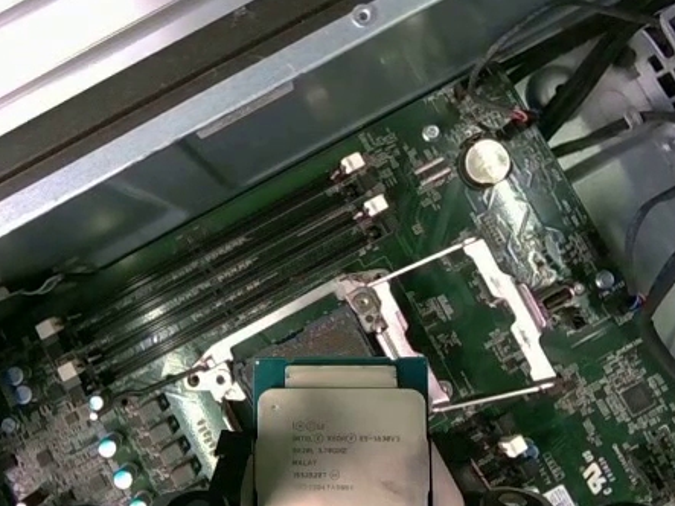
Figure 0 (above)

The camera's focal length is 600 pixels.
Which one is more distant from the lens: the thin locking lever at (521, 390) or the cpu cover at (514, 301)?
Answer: the thin locking lever
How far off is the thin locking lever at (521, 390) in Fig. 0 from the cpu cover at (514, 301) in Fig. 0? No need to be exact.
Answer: 6 cm
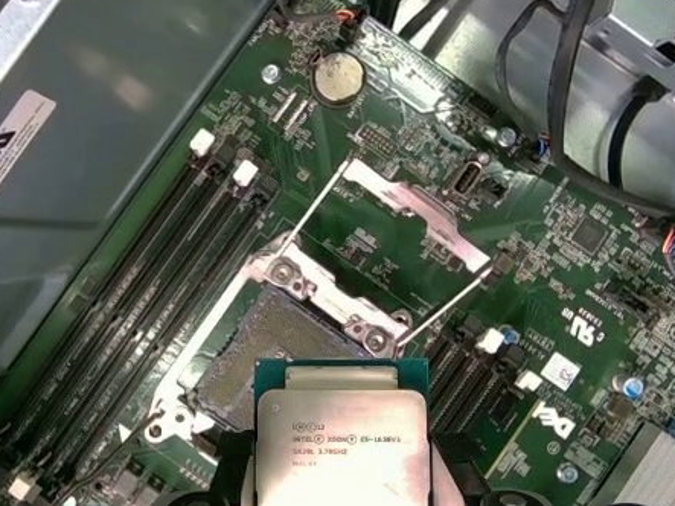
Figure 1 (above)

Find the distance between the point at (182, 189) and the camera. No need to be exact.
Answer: 24 cm
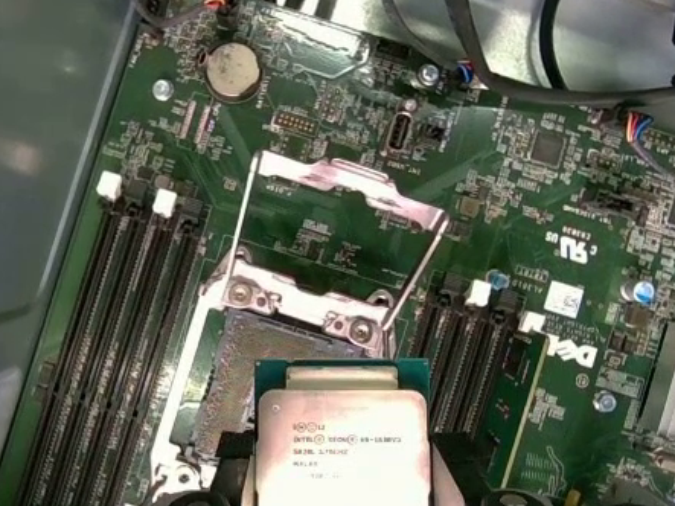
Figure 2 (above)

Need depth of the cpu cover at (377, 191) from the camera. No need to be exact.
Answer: 23 cm
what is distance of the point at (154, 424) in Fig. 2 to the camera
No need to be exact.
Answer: 23 cm
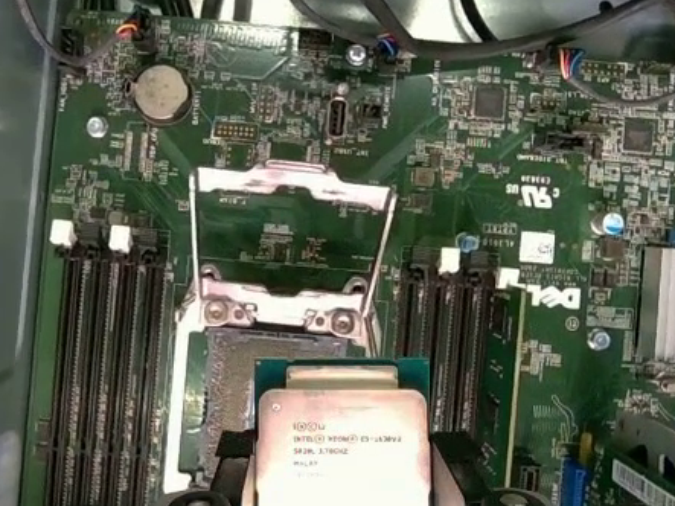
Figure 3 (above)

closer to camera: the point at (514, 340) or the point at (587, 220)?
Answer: the point at (514, 340)
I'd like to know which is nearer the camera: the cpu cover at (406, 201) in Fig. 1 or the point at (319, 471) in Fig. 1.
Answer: the point at (319, 471) in Fig. 1
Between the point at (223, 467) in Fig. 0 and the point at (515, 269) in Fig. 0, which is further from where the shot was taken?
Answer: the point at (515, 269) in Fig. 0
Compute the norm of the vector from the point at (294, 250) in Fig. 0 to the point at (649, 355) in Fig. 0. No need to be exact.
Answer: 16 cm
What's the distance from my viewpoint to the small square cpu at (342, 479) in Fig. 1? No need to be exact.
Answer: 15 cm
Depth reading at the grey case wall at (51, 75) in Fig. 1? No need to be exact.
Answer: 13 cm
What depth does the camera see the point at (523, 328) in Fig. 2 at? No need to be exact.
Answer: 22 cm
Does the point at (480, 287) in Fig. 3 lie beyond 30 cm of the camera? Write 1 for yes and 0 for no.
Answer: 0
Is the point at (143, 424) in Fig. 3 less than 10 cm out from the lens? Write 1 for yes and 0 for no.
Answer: 0
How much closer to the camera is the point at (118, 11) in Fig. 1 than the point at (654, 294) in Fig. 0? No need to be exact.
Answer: 11 cm
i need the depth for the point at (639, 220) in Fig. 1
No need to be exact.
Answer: 26 cm
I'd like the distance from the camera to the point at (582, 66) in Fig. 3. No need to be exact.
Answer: 23 cm
